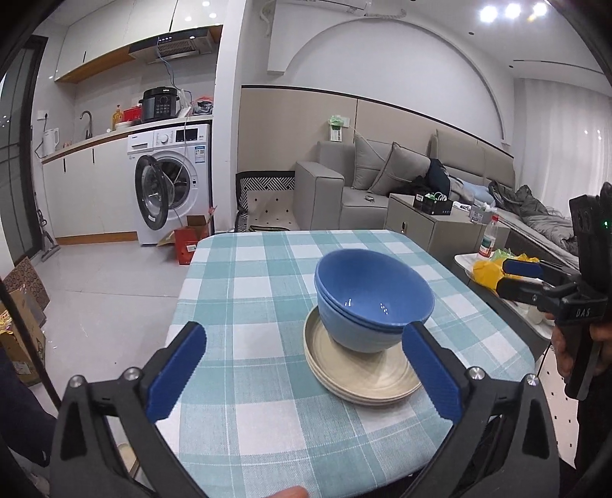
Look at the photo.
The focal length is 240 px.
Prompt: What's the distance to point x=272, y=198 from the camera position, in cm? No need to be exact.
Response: It's about 211 centimetres away.

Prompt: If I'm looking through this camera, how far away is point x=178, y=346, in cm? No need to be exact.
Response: 8 centimetres from the camera.

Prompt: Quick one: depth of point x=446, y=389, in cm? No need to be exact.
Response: Estimated at 6 centimetres.

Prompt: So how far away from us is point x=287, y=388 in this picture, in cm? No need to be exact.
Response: Depth: 28 centimetres.

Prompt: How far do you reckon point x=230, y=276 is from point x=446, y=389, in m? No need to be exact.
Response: 0.49 metres

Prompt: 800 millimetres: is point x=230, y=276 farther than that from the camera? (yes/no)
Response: no

